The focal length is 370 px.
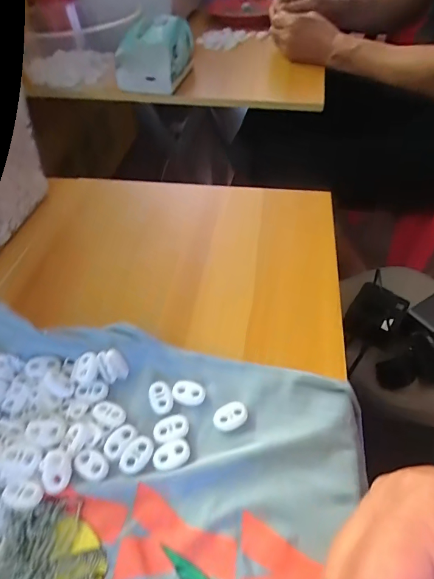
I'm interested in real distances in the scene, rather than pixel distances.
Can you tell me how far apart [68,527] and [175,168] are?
128.7 cm

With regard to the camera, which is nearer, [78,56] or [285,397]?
[285,397]

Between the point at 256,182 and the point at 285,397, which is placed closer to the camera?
the point at 285,397

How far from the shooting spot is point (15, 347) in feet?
0.855

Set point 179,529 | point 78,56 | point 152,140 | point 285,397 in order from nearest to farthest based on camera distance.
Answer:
1. point 179,529
2. point 285,397
3. point 78,56
4. point 152,140

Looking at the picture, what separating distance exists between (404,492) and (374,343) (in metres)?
0.428

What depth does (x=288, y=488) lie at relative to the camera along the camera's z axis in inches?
8.26

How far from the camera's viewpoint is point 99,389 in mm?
252

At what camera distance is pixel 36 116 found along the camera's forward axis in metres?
1.133

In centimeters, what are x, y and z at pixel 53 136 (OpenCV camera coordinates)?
(-54.1, -50.6, 121.4)

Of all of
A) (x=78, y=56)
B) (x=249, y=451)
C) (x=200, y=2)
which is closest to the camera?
(x=249, y=451)

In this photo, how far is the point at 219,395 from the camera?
24.8cm

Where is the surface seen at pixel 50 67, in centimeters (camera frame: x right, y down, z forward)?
(-32.5, -43.3, 71.4)

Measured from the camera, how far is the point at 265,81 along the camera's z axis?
0.799 metres

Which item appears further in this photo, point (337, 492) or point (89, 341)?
point (89, 341)

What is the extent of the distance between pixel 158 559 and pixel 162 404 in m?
0.083

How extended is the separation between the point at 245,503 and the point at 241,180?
1239 millimetres

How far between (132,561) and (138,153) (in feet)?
4.311

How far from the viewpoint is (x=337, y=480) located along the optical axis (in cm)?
21.2

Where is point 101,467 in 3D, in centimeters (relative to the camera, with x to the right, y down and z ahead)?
(-6.9, 10.5, 21.7)

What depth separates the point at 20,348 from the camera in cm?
26.0

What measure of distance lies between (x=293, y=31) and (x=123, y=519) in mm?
780

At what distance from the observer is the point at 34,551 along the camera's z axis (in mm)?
192
